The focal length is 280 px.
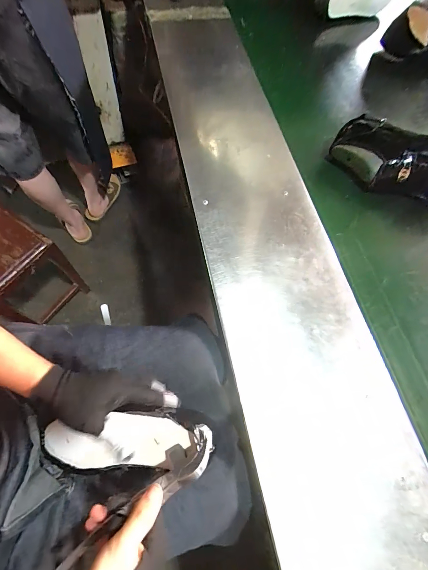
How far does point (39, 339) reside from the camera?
1.438 feet

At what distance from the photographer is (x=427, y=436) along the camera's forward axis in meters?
0.434

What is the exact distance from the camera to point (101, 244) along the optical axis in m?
1.309

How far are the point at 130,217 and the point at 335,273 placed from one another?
1.128 meters

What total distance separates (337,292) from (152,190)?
119.8 cm

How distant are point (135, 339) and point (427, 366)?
467 mm

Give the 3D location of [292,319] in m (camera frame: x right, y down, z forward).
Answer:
(0.120, 0.054, 0.450)

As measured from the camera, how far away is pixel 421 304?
21.17 inches

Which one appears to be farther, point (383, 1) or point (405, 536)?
point (383, 1)

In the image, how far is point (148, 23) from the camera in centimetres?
85.6

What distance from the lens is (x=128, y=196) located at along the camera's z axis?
1408mm

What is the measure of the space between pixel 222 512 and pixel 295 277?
13.49 inches

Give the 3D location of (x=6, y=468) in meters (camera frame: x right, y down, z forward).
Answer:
(-0.263, 0.232, 0.342)

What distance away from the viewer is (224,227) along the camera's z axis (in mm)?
514

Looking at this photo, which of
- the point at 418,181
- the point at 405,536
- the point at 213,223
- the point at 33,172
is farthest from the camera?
the point at 33,172

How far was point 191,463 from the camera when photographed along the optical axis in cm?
31.0

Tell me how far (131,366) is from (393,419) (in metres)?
0.371

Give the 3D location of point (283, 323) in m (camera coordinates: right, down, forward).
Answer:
(0.105, 0.060, 0.447)

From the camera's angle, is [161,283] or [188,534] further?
[161,283]

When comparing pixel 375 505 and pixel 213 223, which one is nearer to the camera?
pixel 375 505

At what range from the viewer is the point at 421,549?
0.351 m

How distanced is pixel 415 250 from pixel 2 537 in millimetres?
784

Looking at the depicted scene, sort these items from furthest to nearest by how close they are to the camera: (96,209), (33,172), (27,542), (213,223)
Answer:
1. (96,209)
2. (33,172)
3. (213,223)
4. (27,542)
